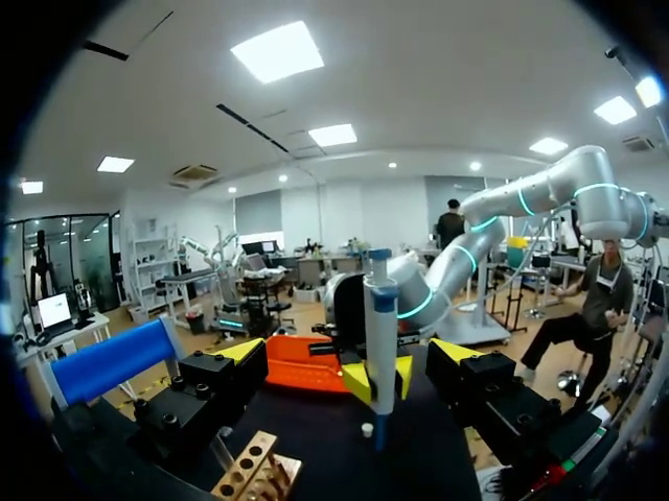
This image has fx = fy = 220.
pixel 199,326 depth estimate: 95.7 inches.
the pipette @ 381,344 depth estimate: 6.1 inches.
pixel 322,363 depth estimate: 24.5 inches.
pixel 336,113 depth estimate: 87.9 inches.
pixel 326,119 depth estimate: 93.2 inches.
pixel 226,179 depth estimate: 152.4 inches.
